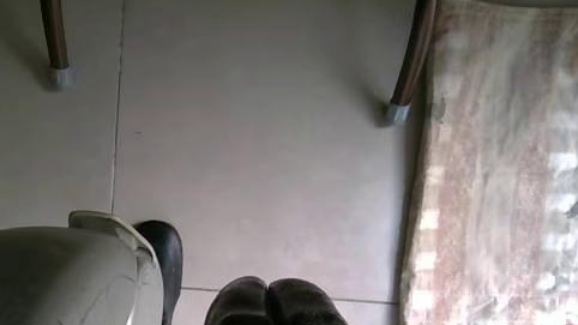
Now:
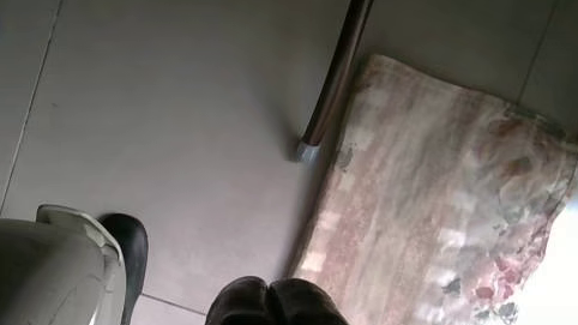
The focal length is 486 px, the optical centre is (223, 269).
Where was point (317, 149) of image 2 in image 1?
[408, 108]
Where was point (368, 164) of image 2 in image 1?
[462, 110]
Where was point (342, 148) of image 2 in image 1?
[434, 99]
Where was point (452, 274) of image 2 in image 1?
[572, 197]
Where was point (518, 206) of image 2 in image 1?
out of view
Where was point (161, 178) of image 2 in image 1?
[258, 176]
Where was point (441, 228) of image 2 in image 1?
[550, 154]
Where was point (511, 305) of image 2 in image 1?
out of view
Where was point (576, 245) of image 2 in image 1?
out of view
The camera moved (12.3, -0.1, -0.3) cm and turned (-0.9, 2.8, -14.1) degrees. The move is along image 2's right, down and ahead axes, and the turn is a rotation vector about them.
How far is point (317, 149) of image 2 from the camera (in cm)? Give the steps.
Same point in image 1: (408, 108)
Lens distortion: small
With the camera's turn undone = (408, 108) rotated by (0.9, -2.8, 14.1) degrees = (416, 149)
Disparity in x = 416 − 317 = 99 px
Pixels from centre = 416 − 223 = 193 px
Depth = (focal length × move right − pixels from centre × move ahead) / disparity = (486 × 12.3 − 193 × (-0.3)) / 99 = (5977.8 − (-57.9)) / 99 = 6035.7 / 99 = 61.0 cm
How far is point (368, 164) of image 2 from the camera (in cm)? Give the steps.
Same point in image 1: (462, 110)
Lens distortion: small
With the camera's turn undone = (462, 110) rotated by (0.9, -2.8, 14.1) degrees = (466, 165)
Disparity in x = 466 − 368 = 98 px
Pixels from centre = 466 − 223 = 243 px
Depth = (focal length × move right − pixels from centre × move ahead) / disparity = (486 × 12.3 − 243 × (-0.3)) / 98 = (5977.8 − (-72.9)) / 98 = 6050.7 / 98 = 61.7 cm
